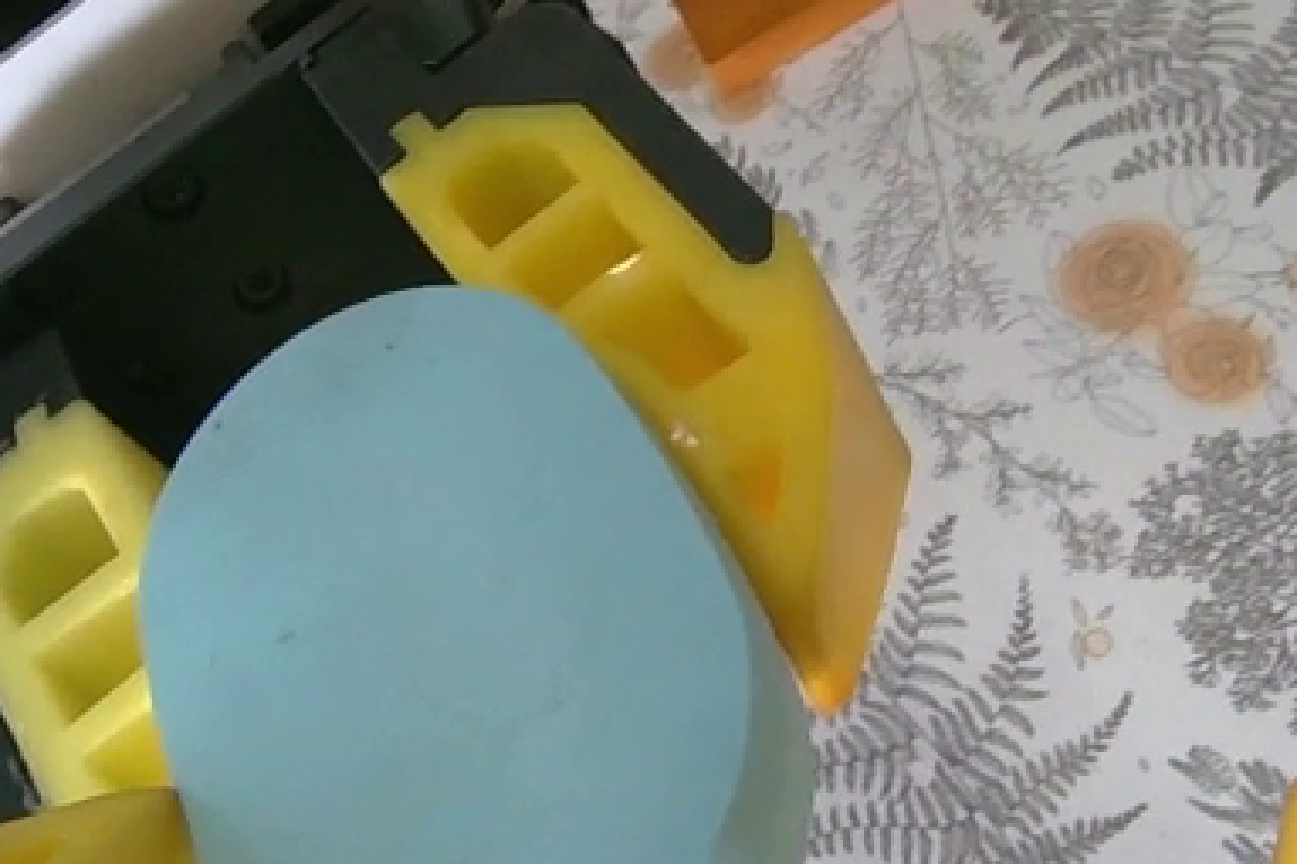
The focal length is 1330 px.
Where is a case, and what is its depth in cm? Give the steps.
Pixel: (472, 686)
Opposite edges: (195, 833), (734, 563)
Span in the image = √((734 - 195)² + (833 - 563)²) = 603 px
Real span ≈ 4.1 cm
Depth = focal length × real span / span in the image = 1330 × 4.1 / 603 = 9.0 cm
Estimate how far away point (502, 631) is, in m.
0.089
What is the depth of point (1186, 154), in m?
0.421
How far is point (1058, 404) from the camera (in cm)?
39.2
